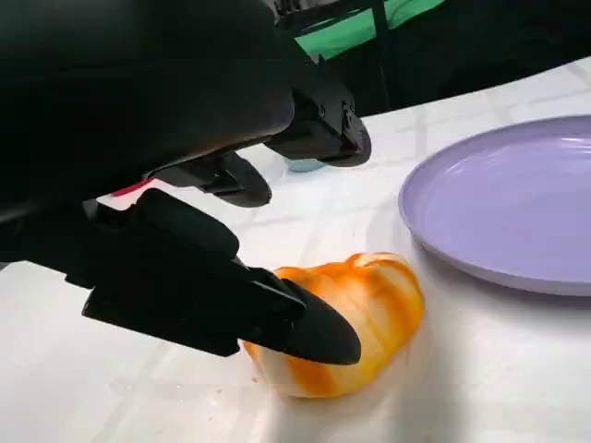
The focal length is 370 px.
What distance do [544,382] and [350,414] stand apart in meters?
0.09

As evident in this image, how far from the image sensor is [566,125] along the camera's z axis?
11.38 inches

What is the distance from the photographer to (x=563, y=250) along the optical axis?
0.687ft

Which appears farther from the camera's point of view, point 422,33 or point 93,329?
point 422,33

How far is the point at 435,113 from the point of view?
1.529 feet

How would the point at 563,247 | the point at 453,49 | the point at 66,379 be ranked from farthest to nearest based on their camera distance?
the point at 453,49
the point at 66,379
the point at 563,247

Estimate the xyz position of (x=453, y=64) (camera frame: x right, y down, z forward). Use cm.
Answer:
(29.4, -30.6, 69.2)

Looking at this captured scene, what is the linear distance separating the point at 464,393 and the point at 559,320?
62mm

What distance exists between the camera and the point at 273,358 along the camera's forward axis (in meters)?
0.17

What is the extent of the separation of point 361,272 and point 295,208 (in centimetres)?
19.1

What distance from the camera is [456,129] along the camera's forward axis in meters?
0.40

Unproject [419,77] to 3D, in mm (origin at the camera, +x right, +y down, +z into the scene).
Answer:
(236, -290, 717)

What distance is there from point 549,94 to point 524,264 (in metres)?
0.29

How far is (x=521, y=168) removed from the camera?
0.937 feet

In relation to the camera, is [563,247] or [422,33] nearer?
[563,247]

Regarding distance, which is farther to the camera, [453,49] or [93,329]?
[453,49]

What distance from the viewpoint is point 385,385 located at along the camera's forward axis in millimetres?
182

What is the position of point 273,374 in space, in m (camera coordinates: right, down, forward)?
(-0.013, 0.073, 0.175)

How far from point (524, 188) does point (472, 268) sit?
0.374 feet

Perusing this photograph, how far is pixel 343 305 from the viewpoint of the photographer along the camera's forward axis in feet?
0.59

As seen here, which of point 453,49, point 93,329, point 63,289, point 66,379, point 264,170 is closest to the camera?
point 66,379

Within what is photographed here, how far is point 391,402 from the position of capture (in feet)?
0.57

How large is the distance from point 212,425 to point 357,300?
0.347ft
